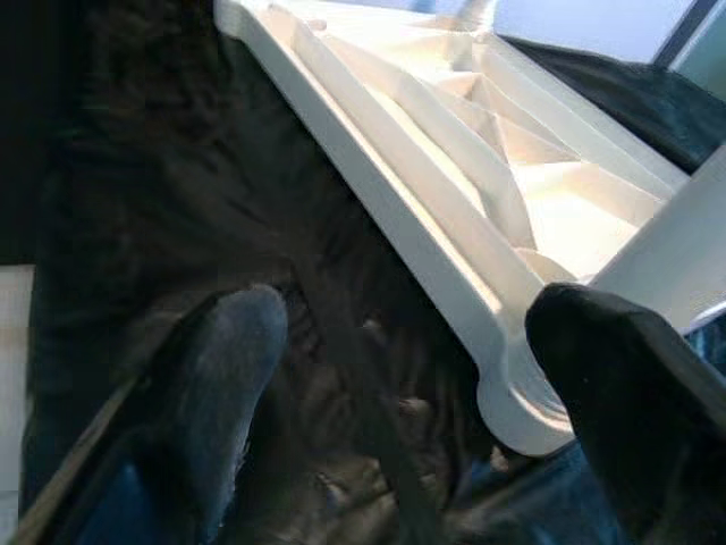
* **the spot at pixel (x=640, y=368) depth estimate (inches):** 3
* **the spot at pixel (x=678, y=472) distance from the spot at pixel (x=386, y=410) (inches):** 5
* **camera-to-spot at pixel (x=566, y=358) distance (inches):** 3
* **true distance the spot at pixel (x=397, y=323) to the spot at pixel (x=566, y=358) (inches):** 5
* **the spot at pixel (x=621, y=437) z distance from camera (inches):** 3
* **depth at the spot at pixel (x=597, y=317) (inches):** 3
* **estimated depth of the spot at pixel (x=386, y=410) (inches):** 7
